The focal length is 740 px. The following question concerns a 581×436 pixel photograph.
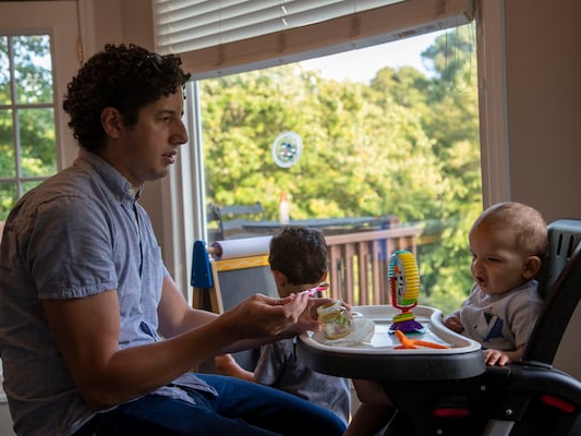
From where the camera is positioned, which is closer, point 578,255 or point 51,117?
point 578,255

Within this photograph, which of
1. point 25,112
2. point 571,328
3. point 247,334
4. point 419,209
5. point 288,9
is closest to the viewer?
point 247,334

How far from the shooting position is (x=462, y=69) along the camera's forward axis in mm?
2539

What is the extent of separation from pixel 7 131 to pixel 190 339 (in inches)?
101

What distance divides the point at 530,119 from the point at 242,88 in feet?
8.05

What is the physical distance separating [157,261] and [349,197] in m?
2.90

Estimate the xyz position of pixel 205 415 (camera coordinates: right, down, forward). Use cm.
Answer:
(-17, 39, 148)

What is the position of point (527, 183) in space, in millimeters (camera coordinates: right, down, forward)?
(742, -108, 2333)

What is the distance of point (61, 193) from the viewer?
140cm

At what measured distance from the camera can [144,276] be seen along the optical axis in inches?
63.2

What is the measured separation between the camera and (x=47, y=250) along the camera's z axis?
135 cm

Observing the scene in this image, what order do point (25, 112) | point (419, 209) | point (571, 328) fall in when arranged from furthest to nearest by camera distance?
point (419, 209), point (25, 112), point (571, 328)

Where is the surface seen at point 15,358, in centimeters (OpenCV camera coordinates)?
(-53, 27, 143)

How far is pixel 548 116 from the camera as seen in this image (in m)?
2.30

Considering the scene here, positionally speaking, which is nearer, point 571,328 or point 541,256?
point 541,256

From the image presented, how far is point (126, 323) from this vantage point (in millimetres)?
1511

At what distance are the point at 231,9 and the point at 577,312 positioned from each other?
5.96 ft

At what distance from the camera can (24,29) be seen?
350 centimetres

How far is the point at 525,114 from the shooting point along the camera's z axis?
2.32m

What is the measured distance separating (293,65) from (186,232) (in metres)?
1.51

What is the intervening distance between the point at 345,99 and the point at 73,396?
3.31m

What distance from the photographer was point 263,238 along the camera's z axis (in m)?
2.90

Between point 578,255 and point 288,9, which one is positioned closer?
point 578,255
